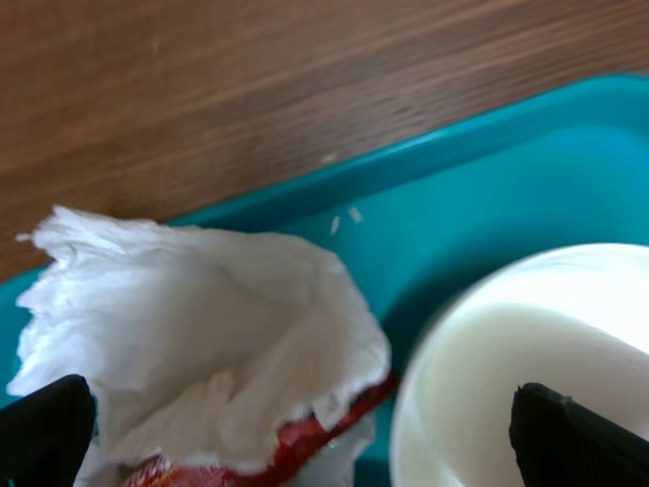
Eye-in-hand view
Input: From the camera's point of view, is the tissue @ x=196, y=325 more than 33cm away? Return JSON.
Output: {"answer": false}
Input: How distant is the surface at x=288, y=461 from the tissue @ x=196, y=325 (cm)? Return JSON.
Output: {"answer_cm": 5.3}
Input: distance from the surface at x=288, y=230 to the surface at x=367, y=438 (cm)? Return JSON.
Output: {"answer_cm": 8.5}
Input: Compared with the surface at x=288, y=461, is the surface at x=638, y=122 closer to the camera? Return JSON.
Output: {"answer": false}
